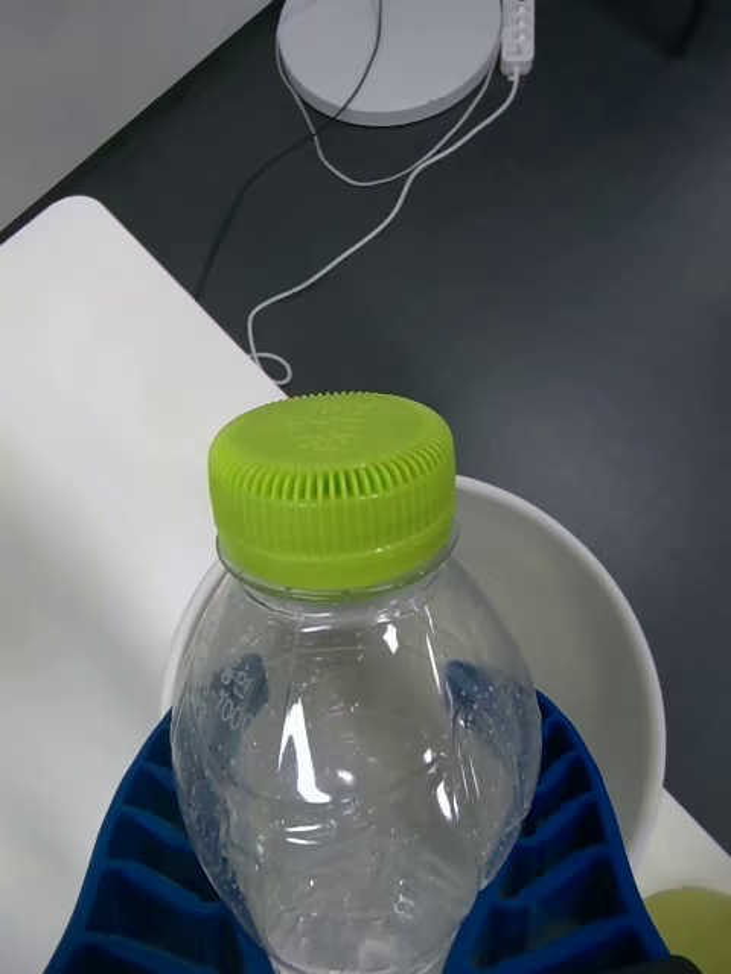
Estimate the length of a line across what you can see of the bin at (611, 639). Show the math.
Actual size ~ 13.6 cm
Edge pixels: (488, 484), (662, 790)
Size in pixels = sqrt((662 - 488)**2 + (790 - 484)**2) = 352 px
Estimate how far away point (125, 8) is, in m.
1.346
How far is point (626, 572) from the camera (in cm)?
116.4
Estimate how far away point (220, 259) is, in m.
1.438
